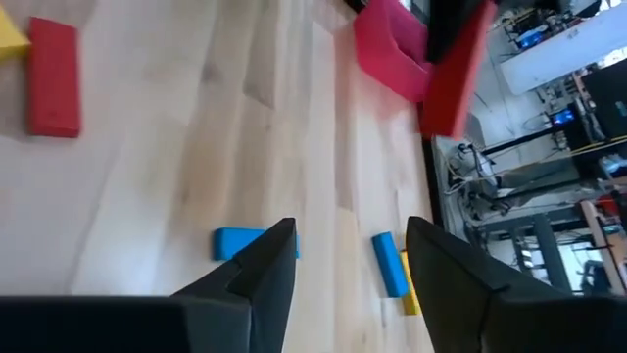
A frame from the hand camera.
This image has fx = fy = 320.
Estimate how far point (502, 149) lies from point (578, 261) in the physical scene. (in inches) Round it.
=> Estimated: 55 inches.
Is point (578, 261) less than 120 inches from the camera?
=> yes
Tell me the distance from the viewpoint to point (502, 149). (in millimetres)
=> Estimated at 3295 millimetres.
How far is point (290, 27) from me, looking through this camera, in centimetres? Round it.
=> 41 centimetres or so.
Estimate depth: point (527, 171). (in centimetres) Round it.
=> Approximately 274 centimetres.
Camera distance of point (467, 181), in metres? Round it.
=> 2.97 metres.
